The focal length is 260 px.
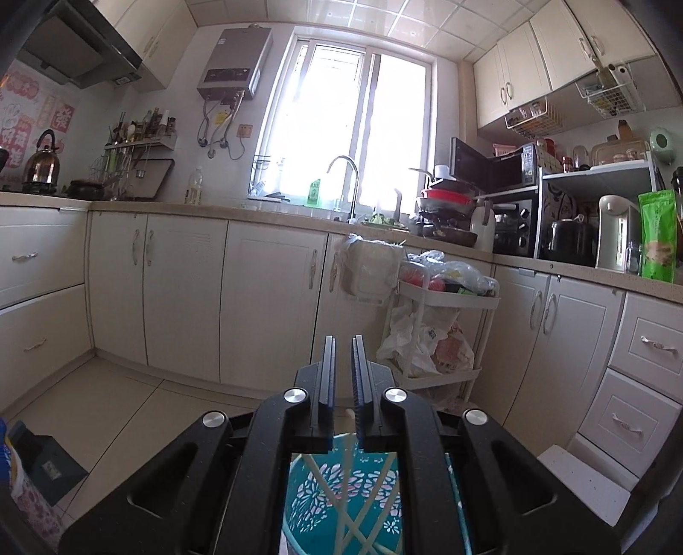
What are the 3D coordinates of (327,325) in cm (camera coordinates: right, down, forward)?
(-4.7, 18.3, 98.4)

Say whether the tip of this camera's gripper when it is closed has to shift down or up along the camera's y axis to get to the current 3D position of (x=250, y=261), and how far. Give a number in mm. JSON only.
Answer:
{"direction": "up", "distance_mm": 92}

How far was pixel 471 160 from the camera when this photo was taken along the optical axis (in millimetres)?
1298

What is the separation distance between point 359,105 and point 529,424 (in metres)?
1.966

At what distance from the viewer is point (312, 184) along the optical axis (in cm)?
144.9

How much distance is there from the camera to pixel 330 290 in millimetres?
965

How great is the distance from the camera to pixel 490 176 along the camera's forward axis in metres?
1.368

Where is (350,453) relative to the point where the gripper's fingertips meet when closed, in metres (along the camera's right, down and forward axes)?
(0.008, 0.098, 0.036)

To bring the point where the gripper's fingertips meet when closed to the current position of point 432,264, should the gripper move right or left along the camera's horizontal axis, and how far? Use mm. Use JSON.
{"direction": "right", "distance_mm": 275}

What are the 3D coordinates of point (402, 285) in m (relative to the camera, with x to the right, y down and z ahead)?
(0.202, 0.025, 0.834)

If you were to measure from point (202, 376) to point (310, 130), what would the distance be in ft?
4.946

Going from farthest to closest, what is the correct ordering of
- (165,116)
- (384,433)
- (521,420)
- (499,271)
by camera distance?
1. (165,116)
2. (499,271)
3. (521,420)
4. (384,433)

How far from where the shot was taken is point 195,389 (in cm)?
96.2

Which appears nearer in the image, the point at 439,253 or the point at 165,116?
the point at 439,253

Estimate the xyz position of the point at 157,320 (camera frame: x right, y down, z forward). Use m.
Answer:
(-0.757, 0.180, 0.895)

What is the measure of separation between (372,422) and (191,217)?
3.316 feet

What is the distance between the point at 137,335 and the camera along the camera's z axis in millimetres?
888

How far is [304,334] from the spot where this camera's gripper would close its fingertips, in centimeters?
88.0

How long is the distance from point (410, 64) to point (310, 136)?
1066mm

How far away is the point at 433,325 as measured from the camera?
789 millimetres

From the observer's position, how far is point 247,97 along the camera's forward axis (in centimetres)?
125.3

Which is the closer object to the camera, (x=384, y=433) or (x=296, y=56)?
(x=384, y=433)

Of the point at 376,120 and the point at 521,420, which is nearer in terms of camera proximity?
the point at 521,420

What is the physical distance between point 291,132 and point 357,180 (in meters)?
0.580

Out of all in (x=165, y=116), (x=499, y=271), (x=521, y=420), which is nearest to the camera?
(x=521, y=420)

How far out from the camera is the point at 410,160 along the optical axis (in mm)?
1589

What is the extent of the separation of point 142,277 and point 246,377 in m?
0.601
